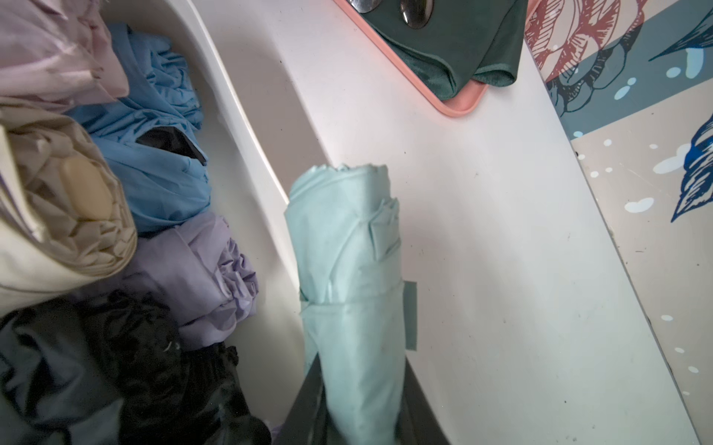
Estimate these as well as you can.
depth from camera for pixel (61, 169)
about 3.3 in
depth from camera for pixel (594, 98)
about 13.1 in
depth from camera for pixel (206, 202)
about 6.1 in
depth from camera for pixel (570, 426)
about 10.7 in
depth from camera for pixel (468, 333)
about 9.6 in
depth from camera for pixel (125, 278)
about 4.7 in
